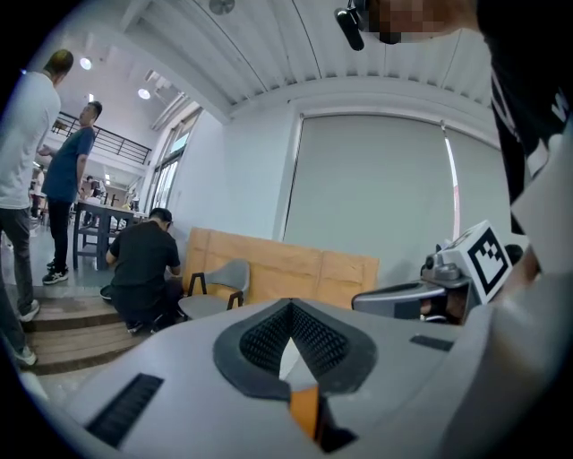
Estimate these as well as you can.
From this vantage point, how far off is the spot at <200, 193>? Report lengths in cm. 165.8
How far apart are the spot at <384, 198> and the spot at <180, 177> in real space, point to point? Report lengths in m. 3.114
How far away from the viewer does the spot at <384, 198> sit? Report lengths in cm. 105.3
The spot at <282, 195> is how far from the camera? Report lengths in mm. 1265
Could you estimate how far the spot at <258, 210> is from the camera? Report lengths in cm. 125.8
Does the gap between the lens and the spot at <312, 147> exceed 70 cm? yes
